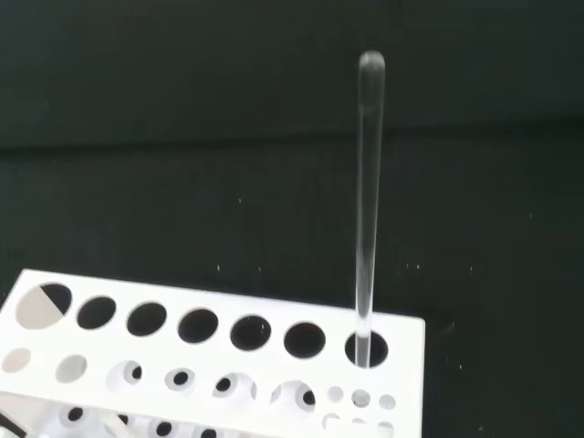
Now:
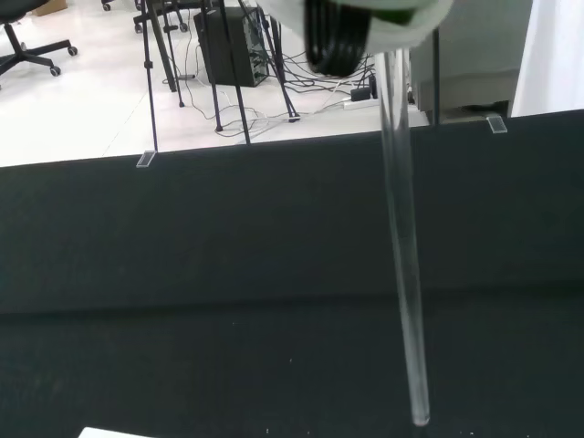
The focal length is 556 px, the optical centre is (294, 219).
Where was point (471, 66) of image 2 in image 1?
out of view
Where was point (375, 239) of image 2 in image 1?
[327, 74]
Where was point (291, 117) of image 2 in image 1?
out of view
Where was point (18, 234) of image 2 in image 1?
out of view
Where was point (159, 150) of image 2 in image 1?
out of view
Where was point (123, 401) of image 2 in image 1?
[63, 242]
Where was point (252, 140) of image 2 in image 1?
out of view
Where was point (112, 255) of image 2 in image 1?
[33, 85]
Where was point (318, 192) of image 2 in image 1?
[265, 18]
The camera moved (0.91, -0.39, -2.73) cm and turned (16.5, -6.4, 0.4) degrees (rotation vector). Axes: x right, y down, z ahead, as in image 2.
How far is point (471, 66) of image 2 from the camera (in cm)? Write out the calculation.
Same point in image 1: out of view, so can't triangulate
Estimated depth ~ 198.7 cm
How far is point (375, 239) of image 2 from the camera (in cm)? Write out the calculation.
Same point in image 1: (327, 74)
Lens distortion: small
Corrected for the turn = (327, 74) rotated by (-16.5, 6.4, -0.4) degrees = (388, 236)
Parallax in x = 388 - 375 = 13 px
Pixels from centre = 388 - 294 = 94 px
Depth = (focal length * move right - pixels from centre * move ahead) / parallax = (556 * 0.91 - 94 * (-2.73)) / 13 = (505.96 - (-256.62)) / 13 = 762.58 / 13 = 58.7 cm
